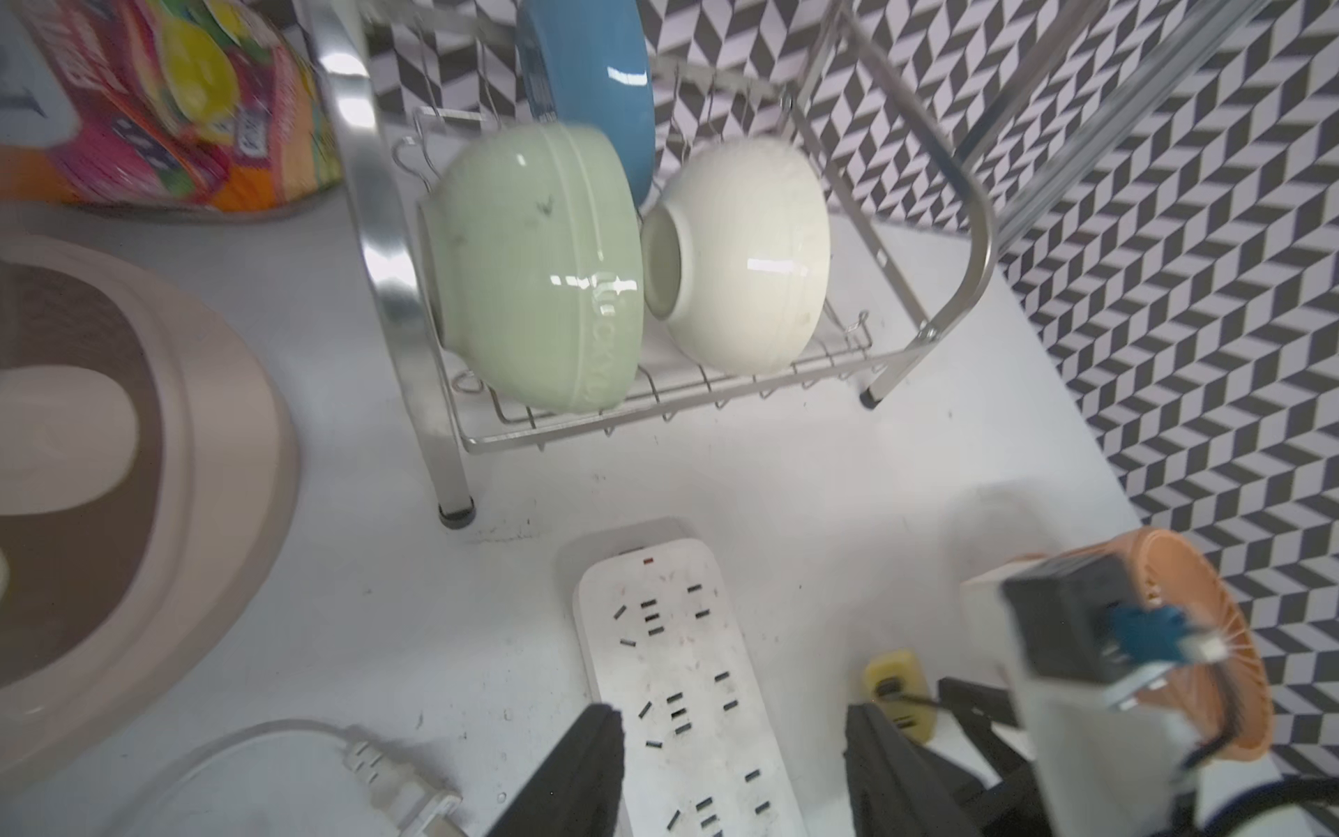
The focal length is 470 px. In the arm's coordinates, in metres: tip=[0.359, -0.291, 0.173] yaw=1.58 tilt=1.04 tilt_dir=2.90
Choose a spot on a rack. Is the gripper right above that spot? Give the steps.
Rack: pixel (381, 268)
Going straight down, the gripper lands at: (559, 709)
Offset right in the picture ≈ -0.087 m
Offset up in the picture ≈ 0.104 m
Picture right, in the arm's axes = (cos(yaw), sin(yaw)) = (cos(1.58), sin(1.58)) = (-0.009, 1.000)
Picture up, in the arm's axes = (-sin(yaw), cos(yaw)) = (-1.000, -0.009)
Move = offset right · picture right + offset up · picture up = -0.087 · (-0.009, 1.000) + 0.104 · (-1.000, -0.009) = (-0.103, -0.088) m
Goal = tip + move = (0.359, -0.291) + (-0.103, -0.088) = (0.256, -0.379) m
Distance to move = √((-0.103)² + (-0.088)²) = 0.135 m
Lined up (within 0.02 m)? 0.135 ≥ 0.02, so no
